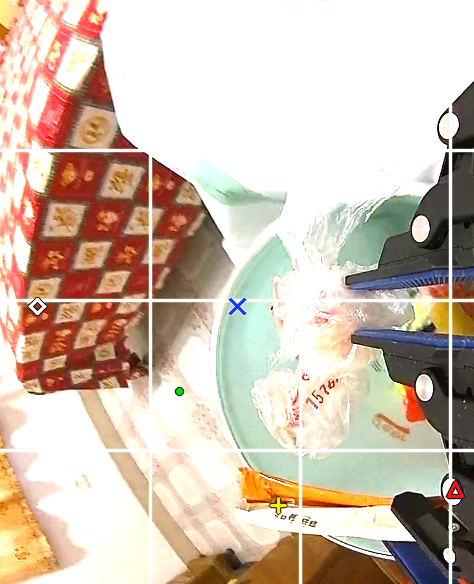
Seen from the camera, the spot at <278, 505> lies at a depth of 16.0 centimetres.
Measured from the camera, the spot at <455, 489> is 5.4 centimetres away.
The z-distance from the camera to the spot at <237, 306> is 20.1 centimetres.
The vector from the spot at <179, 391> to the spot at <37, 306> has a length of 70.1 centimetres.
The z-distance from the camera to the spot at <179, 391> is 126.2 centimetres.
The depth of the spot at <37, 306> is 71.0 centimetres.
